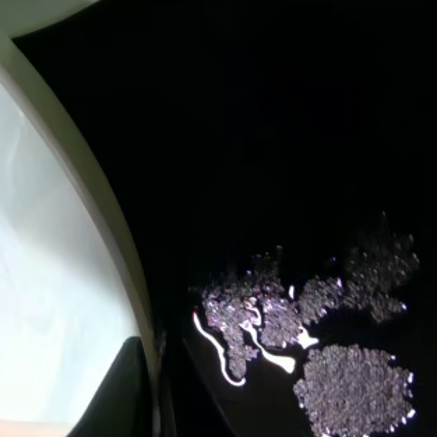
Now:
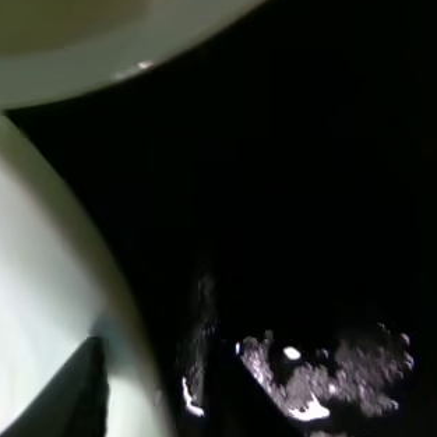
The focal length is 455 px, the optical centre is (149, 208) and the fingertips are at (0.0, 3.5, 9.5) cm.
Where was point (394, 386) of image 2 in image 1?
[401, 287]
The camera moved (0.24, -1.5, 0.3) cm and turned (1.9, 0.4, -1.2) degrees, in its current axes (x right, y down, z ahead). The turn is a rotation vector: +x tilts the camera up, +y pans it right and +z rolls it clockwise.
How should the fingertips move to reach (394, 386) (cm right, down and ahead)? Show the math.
Same point in image 1: (401, 287)
Lens distortion: small
Corrected for the turn = (401, 287) rotated by (-1.9, -0.4, 1.2) degrees = (397, 308)
Disparity in y = 308 − 386 = -78 px
Pixels from centre = 308 − 208 = 100 px
Depth = (focal length × move down − pixels from centre × move ahead) / disparity = (455 × (-1.5) − 100 × 0.3) / (-78) = (-682.5 − 30) / (-78) = -712.5 / (-78) = 9.1 cm
Right of the camera = (x − centre x) × depth / focal length = (394 − 149) × 9.1 / 455 = 4.9 cm
Down from the camera = (y − centre y) × depth / focal length = (386 − 208) × 9.1 / 455 = 3.6 cm
From the fingertips = (right, down, depth) − fingertips = (4.9, 3.6, 9.1) − (0.0, 3.5, 9.5) = (4.9, 0.1, -0.4) cm
Would closing now pinch that exact spot? maybe
